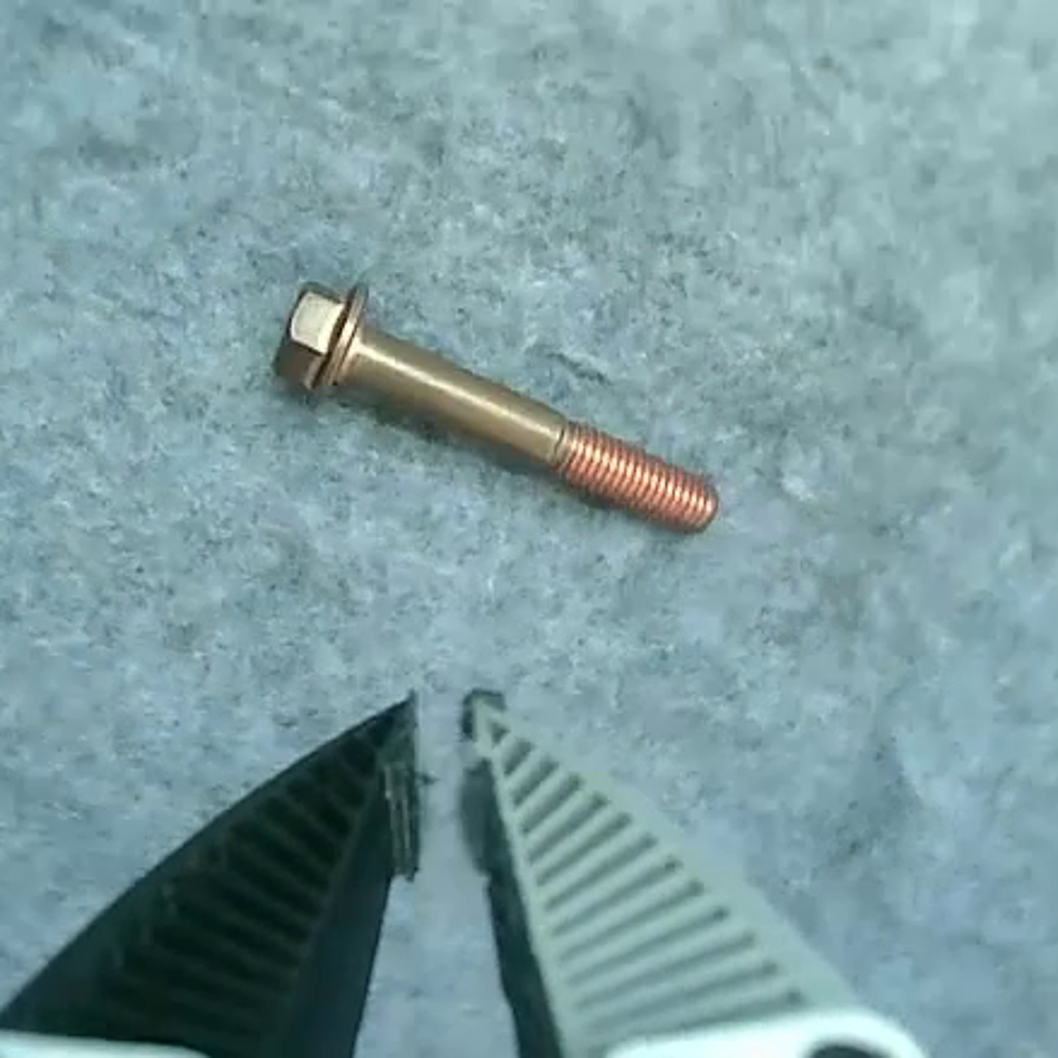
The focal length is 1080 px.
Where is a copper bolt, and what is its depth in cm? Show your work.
Position in the image: (326, 350)
Endpoints: (287, 321), (676, 465)
Size in the image = sqrt((676 - 287)^2 + (465 - 321)^2) = 415 px
True size ≈ 6.7 cm
Depth = focal length * true size / size in the image = 1080 * 6.7 / 415 = 17.4 cm
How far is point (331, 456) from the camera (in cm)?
18.1
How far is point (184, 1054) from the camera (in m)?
0.080
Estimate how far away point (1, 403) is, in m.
0.177
